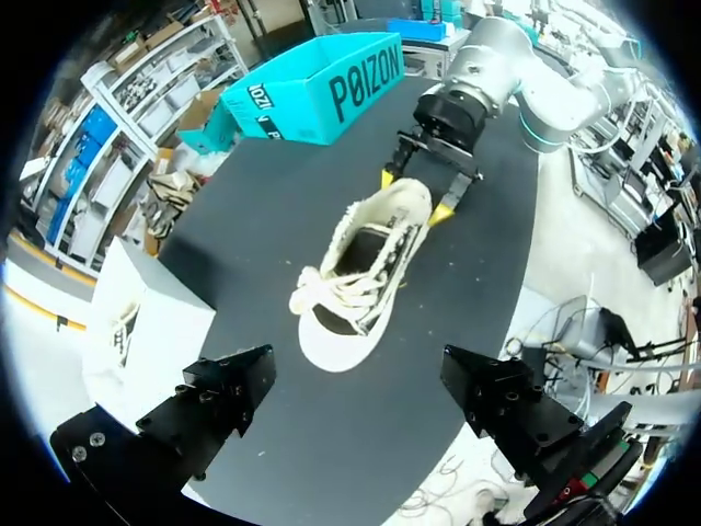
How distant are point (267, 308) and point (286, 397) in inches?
5.06

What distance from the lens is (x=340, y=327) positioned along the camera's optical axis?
0.755ft

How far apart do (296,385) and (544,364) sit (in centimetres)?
101.3

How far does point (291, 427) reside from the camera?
9.76 inches

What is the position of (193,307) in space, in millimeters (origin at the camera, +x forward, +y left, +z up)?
(275, 239, -56)

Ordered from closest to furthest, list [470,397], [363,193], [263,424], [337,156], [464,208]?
[470,397] → [263,424] → [464,208] → [363,193] → [337,156]

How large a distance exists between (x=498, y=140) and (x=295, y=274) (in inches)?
18.62

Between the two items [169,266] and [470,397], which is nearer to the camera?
[470,397]

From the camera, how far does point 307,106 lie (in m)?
0.33

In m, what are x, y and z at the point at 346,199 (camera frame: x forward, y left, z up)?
(0.356, 0.016, 0.109)

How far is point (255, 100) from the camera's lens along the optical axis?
345 millimetres

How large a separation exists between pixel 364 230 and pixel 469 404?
203 mm

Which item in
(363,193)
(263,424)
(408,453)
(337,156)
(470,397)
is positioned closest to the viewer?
(470,397)

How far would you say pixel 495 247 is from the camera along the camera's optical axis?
0.947 ft

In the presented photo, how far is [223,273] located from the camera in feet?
1.15

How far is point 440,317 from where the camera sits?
0.27 meters

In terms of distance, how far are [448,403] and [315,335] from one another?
180 millimetres

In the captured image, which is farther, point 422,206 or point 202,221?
point 202,221

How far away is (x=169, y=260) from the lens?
0.40m

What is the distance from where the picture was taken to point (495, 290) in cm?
26.8

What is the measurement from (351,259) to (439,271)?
127 millimetres

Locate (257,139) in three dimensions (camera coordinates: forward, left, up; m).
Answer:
(0.477, 0.247, 0.324)

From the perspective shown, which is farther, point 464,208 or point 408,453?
point 464,208
